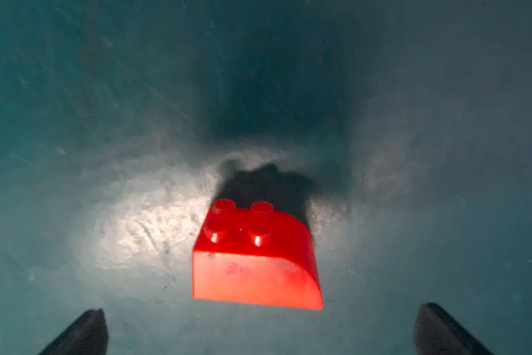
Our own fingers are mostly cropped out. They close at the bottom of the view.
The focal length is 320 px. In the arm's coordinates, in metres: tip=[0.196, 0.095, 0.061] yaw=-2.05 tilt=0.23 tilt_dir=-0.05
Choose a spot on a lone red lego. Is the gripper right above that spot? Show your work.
Lone red lego: at (255, 262)
Going straight down, the gripper lands at: (249, 280)
Offset right in the picture ≈ 0.002 m
Offset up in the picture ≈ 0.007 m
Picture right, in the arm's axes = (cos(yaw), sin(yaw)) = (cos(-2.05), sin(-2.05)) = (-0.461, -0.887)
Picture up, in the arm's axes = (-sin(yaw), cos(yaw)) = (0.887, -0.461)
Move = offset right × picture right + offset up × picture up = 0.002 × (-0.461, -0.887) + 0.007 × (0.887, -0.461) = (0.005, -0.005) m
New position = tip + move = (0.196, 0.095) + (0.005, -0.005) = (0.201, 0.090) m
Length of the move = √(0.005² + (-0.005)²) = 0.007 m
Lined up (within 0.02 m)? 0.007 < 0.02, so yes
